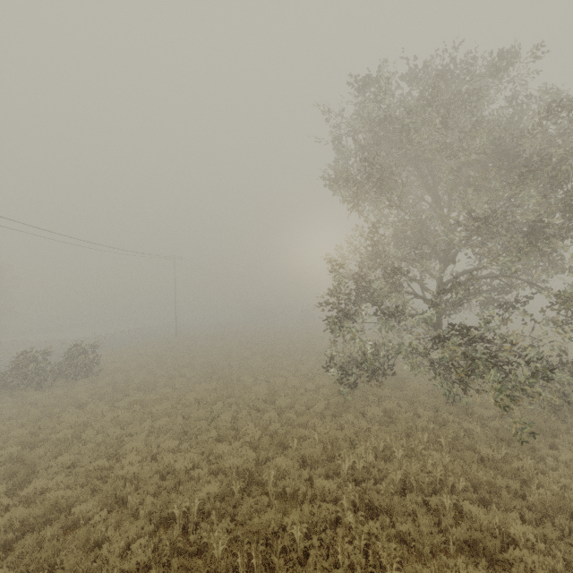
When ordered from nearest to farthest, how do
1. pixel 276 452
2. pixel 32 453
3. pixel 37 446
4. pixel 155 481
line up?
pixel 155 481 < pixel 276 452 < pixel 32 453 < pixel 37 446

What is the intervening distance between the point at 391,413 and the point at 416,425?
7.31 feet

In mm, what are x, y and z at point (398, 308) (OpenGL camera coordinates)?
(4149, -810, -10578)

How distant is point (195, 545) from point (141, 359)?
2339cm

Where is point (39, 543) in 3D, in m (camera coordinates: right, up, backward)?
(-5.64, -5.88, -6.55)

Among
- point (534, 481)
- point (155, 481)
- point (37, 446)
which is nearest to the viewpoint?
point (534, 481)

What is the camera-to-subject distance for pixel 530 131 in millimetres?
8641

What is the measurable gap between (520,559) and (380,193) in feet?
36.0

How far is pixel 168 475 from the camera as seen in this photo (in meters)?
8.72

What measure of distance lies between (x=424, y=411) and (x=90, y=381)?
20437 mm

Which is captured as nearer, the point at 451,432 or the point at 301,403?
the point at 451,432

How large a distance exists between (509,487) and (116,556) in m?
9.60

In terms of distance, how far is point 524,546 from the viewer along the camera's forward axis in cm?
578

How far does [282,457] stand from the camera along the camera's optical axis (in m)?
9.01

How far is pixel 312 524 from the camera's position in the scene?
6.39 m

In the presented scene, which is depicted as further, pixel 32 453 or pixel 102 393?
pixel 102 393

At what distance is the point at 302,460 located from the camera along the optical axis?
30.8ft

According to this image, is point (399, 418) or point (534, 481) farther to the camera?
point (399, 418)

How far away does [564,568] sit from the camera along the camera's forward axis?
18.0 feet

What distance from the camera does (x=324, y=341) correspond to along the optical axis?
31172mm

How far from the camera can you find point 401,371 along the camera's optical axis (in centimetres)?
1725

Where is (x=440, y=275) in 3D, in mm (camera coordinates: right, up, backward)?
(6625, 480, -12289)

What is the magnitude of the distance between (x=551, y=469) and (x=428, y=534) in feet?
17.3
